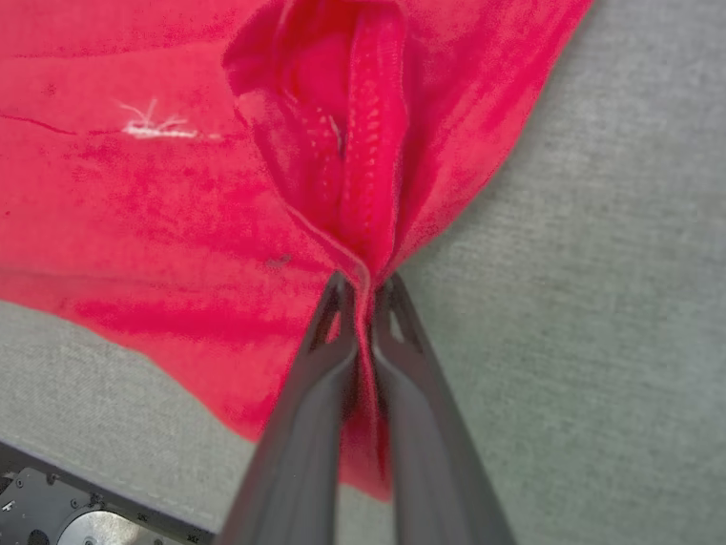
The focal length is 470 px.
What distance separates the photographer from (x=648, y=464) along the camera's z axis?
0.363 feet

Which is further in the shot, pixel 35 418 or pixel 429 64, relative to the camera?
pixel 35 418

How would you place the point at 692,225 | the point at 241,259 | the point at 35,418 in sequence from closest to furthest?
1. the point at 692,225
2. the point at 241,259
3. the point at 35,418

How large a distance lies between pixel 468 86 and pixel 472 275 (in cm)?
4.5

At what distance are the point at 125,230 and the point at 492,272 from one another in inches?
4.09

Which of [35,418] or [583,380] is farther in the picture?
[35,418]

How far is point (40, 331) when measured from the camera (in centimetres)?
15.5

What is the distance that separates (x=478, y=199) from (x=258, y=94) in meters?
0.056

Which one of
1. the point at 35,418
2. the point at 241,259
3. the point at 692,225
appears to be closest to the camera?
the point at 692,225

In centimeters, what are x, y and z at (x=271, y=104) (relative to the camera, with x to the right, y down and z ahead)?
(-1.9, -3.5, 9.7)

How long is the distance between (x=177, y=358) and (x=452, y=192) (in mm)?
93

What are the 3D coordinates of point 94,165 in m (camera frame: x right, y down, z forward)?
(-0.079, -0.032, 0.135)

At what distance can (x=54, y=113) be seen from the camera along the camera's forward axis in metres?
0.135

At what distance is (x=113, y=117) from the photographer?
0.131m

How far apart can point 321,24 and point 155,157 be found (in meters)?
0.063

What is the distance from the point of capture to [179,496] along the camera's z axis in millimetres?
149

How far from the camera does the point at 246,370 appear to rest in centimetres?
13.1

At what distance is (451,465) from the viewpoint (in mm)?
63

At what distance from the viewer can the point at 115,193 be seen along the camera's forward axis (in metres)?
0.135

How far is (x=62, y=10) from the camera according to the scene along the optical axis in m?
0.135

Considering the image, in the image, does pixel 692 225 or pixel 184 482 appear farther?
pixel 184 482

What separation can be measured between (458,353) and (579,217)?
0.043 meters

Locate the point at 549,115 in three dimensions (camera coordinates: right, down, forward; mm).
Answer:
(44, -37, 108)
